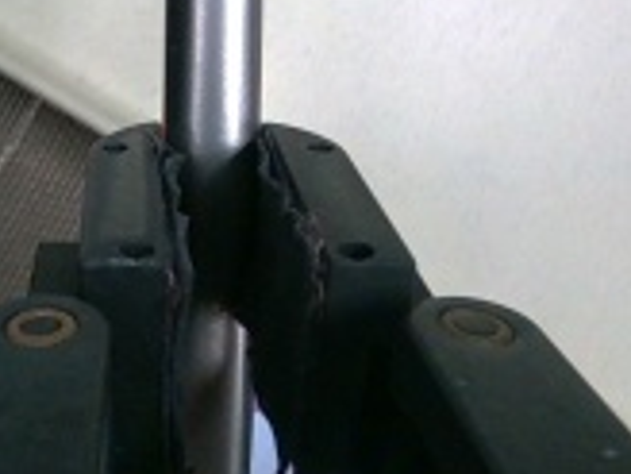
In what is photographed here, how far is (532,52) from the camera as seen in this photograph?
214 mm

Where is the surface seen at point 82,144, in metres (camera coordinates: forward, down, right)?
(0.185, -0.021, -0.053)

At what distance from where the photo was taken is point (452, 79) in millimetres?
208

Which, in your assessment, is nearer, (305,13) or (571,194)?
(305,13)

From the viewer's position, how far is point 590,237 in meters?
0.222

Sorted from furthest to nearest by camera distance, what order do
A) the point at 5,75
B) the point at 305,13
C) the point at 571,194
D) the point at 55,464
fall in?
the point at 571,194, the point at 305,13, the point at 5,75, the point at 55,464

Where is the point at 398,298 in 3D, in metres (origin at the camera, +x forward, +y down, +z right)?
(0.079, 0.005, 0.007)

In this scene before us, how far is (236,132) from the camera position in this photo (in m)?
0.094

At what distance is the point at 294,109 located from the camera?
196mm

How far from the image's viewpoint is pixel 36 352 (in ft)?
0.215

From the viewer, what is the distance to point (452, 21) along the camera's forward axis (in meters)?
0.207

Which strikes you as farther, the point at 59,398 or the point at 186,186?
the point at 186,186

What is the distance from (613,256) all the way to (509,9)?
65 mm

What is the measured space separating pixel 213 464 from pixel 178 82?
0.043m

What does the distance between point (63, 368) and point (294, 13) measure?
0.477 ft

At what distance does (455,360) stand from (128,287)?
28 millimetres

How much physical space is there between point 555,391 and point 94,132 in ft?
0.452

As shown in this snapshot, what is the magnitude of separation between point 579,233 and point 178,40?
0.154 meters

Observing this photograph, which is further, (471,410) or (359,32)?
(359,32)

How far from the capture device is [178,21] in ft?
0.289

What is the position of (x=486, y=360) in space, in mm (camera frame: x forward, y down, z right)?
(74, 10, 13)

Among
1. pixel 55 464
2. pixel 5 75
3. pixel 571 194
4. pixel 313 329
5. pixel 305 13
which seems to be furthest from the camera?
pixel 571 194

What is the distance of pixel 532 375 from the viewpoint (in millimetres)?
73
